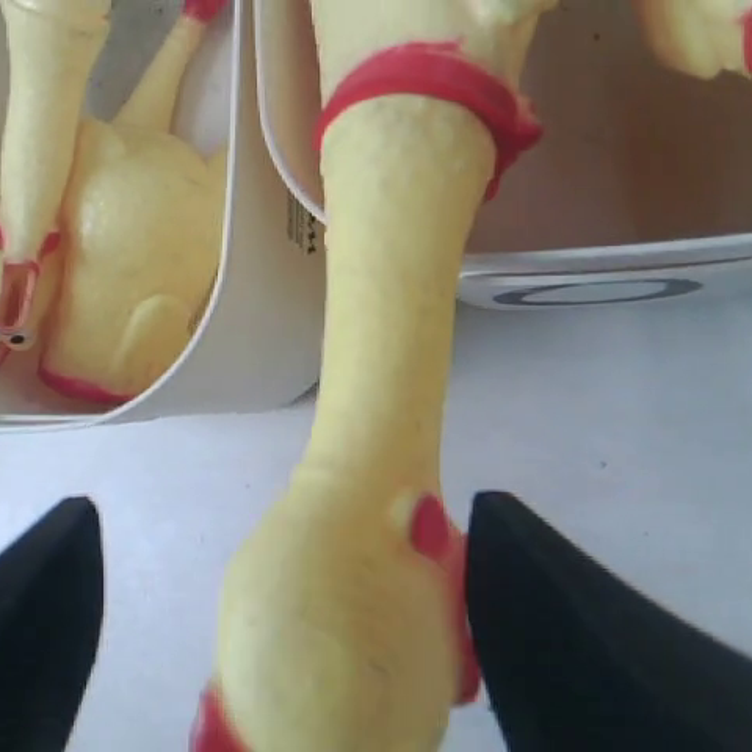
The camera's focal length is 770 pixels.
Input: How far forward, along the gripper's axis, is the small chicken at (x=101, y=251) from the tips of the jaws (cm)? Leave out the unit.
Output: 20.3
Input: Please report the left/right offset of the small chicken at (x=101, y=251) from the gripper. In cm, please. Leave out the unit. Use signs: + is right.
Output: -7.1
